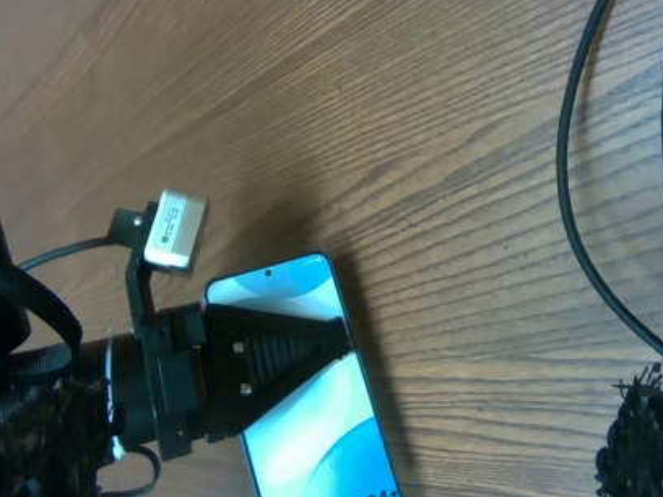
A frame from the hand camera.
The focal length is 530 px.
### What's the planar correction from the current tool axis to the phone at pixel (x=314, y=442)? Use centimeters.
It's 2.9 cm to the left and 16.1 cm down.

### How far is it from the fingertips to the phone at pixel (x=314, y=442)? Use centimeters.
Estimated at 21.5 cm.

